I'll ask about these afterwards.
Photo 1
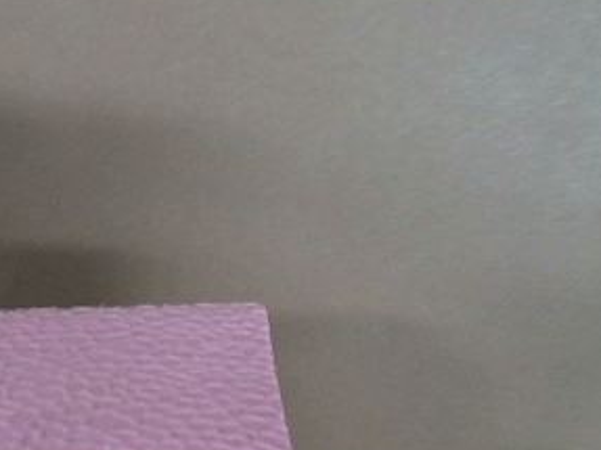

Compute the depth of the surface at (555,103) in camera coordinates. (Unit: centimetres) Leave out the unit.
24.4
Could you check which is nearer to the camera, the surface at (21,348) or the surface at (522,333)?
surface at (21,348)
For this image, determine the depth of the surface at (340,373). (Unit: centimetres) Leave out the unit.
25.2
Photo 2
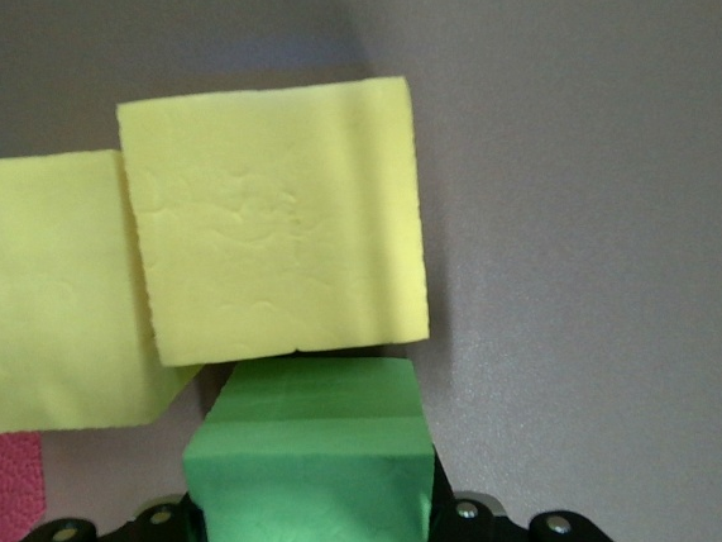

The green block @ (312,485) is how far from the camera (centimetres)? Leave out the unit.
10.7
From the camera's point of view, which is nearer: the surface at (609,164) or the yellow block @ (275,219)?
yellow block @ (275,219)
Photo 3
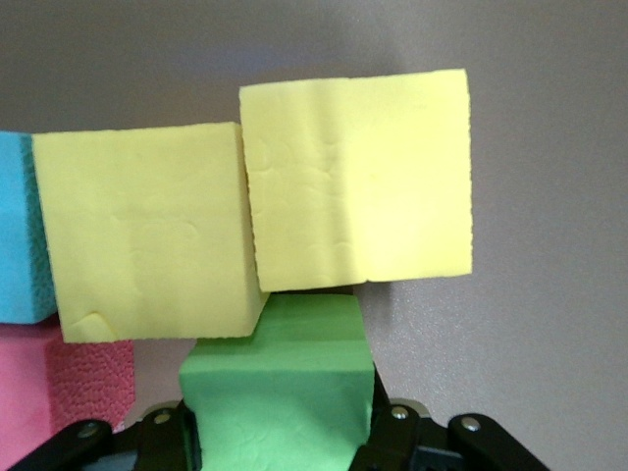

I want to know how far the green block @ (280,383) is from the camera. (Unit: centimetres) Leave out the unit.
11.0
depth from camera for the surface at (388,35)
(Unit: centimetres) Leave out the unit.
15.5
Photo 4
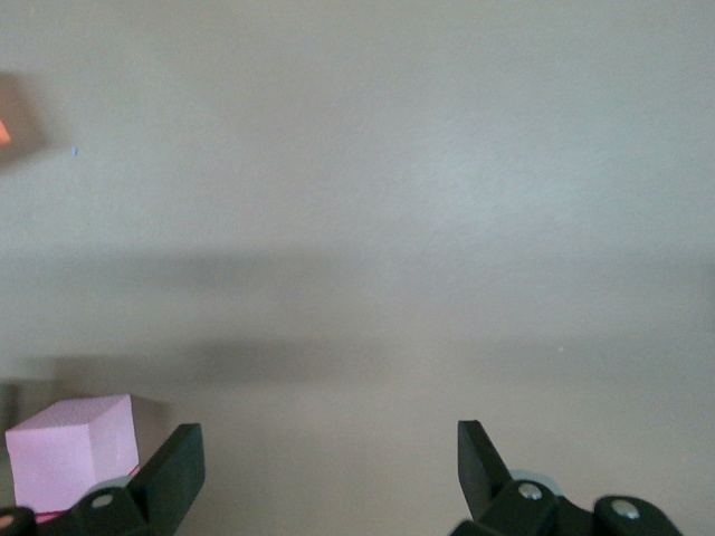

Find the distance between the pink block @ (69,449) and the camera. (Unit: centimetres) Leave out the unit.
30.5
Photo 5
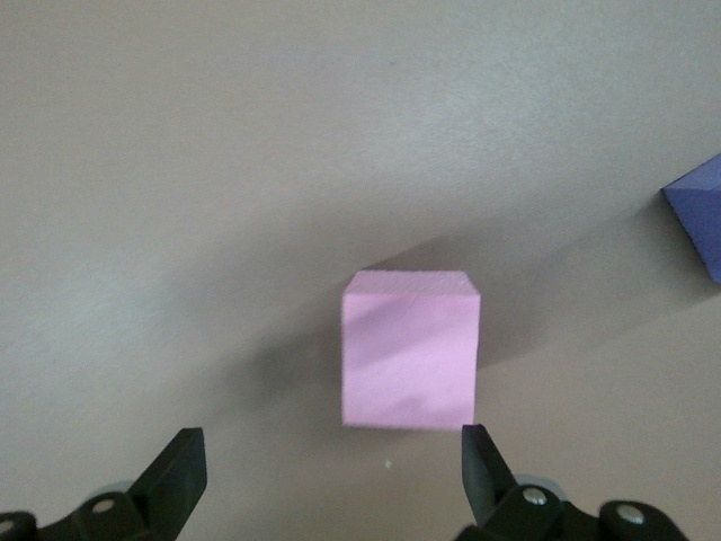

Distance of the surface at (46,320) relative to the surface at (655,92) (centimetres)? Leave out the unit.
36.1
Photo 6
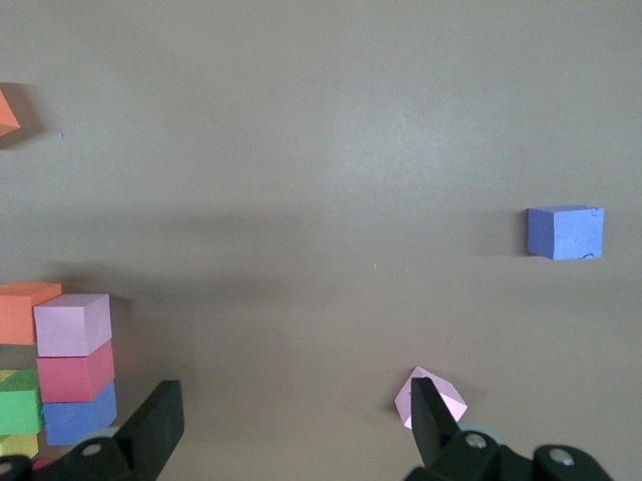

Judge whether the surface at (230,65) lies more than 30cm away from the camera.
Yes
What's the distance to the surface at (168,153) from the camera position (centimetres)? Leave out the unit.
49.1
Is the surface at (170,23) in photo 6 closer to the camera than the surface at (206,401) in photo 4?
No
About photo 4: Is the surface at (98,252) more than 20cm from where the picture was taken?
Yes
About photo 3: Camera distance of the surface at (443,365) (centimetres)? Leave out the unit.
17.9
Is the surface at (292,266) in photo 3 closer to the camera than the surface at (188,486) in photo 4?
Yes
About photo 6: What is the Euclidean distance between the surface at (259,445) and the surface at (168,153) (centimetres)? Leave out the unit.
42.5
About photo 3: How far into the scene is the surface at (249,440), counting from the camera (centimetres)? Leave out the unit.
11.4
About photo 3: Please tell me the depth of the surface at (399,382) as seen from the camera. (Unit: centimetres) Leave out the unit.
18.1
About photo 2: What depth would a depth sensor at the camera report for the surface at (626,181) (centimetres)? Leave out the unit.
16.5
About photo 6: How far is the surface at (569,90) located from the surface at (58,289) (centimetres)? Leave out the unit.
71.1
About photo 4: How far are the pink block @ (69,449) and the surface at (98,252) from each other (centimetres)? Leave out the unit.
15.0
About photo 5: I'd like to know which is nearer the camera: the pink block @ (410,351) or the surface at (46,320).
pink block @ (410,351)
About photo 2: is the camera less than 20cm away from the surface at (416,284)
Yes
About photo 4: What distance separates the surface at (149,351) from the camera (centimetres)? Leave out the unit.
36.0
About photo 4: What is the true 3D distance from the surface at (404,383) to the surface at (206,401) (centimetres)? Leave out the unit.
17.0
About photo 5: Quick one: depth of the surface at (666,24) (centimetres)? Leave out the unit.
20.3
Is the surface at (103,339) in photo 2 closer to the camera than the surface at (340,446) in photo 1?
Yes
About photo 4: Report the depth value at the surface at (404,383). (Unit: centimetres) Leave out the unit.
36.8
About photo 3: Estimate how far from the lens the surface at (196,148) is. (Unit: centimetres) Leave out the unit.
10.7
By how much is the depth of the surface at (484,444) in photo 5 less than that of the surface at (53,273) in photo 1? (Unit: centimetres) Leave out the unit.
11.3
